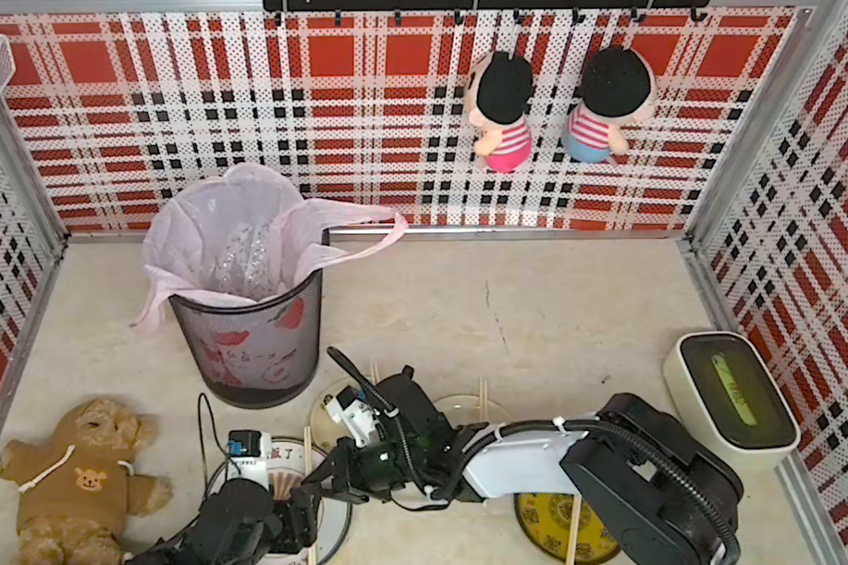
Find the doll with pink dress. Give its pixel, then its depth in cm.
(500, 125), 98.8 cm
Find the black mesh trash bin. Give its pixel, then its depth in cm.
(264, 353), 89.3 cm
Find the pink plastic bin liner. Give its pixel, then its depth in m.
(239, 236), 0.982 m
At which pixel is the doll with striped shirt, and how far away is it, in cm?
(593, 132), 100.6 cm
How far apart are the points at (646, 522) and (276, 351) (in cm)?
51.8
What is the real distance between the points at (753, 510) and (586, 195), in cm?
58.6
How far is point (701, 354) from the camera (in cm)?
98.9
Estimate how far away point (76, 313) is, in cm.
114.6
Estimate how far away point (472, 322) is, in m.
1.119
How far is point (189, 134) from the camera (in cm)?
112.3
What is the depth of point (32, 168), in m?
1.152
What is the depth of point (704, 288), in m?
1.188
